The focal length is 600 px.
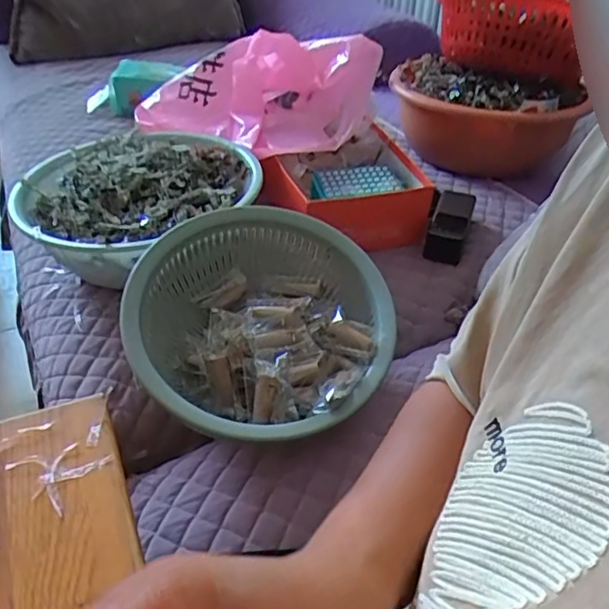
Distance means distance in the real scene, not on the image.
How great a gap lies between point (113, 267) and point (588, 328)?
1.918 ft

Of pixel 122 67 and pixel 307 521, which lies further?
pixel 122 67

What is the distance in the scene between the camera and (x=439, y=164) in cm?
104.9

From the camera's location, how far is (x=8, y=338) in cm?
137.1

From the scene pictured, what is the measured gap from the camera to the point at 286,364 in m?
0.60

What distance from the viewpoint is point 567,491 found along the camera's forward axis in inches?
8.50

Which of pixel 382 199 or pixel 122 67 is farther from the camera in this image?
pixel 122 67

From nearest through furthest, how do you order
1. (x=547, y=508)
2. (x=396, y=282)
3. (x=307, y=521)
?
(x=547, y=508) < (x=307, y=521) < (x=396, y=282)

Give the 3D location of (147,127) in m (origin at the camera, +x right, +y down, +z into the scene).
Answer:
(-0.258, -0.291, 0.975)

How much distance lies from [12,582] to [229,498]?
220mm

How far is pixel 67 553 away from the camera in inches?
16.83

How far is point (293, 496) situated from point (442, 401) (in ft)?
0.81

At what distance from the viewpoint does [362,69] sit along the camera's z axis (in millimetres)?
843

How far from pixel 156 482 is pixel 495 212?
63.7 centimetres

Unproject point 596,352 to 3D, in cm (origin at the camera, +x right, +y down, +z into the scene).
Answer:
(11.3, 1.9, 23.1)

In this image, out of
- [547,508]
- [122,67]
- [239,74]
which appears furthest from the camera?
[122,67]

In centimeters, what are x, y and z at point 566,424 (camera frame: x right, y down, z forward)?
(10.0, 4.6, 22.8)

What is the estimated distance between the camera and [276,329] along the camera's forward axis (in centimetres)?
62.7

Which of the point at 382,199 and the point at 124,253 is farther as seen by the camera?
the point at 382,199

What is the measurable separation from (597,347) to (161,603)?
0.609 ft

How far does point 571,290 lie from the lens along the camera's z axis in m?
0.26

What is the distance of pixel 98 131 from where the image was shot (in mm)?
1164

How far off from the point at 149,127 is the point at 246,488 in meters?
0.65
